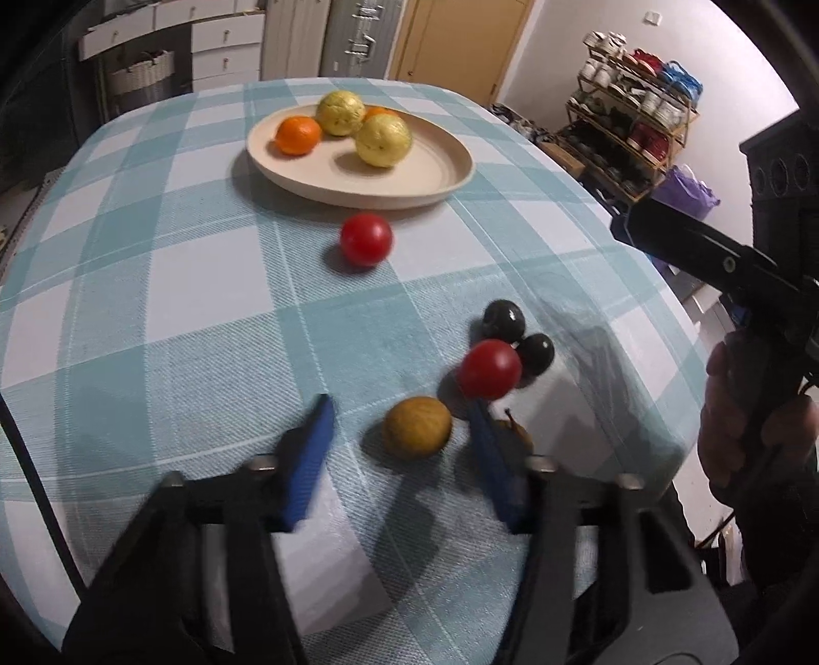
Does the brownish-yellow fruit have a width larger than 2 centimeters?
A: No
B: Yes
B: Yes
Of the brownish-yellow fruit and the checked tablecloth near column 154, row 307, which sits deeper in the scene?
A: the brownish-yellow fruit
B: the checked tablecloth
B: the checked tablecloth
